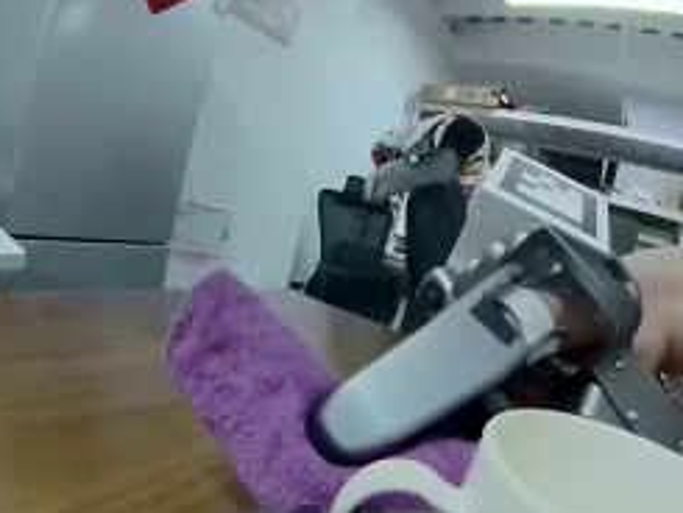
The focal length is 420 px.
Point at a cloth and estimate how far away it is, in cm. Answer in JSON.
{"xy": [255, 386], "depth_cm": 13.8}
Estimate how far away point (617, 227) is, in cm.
202.7
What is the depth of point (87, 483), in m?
0.167
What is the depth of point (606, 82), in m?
2.951
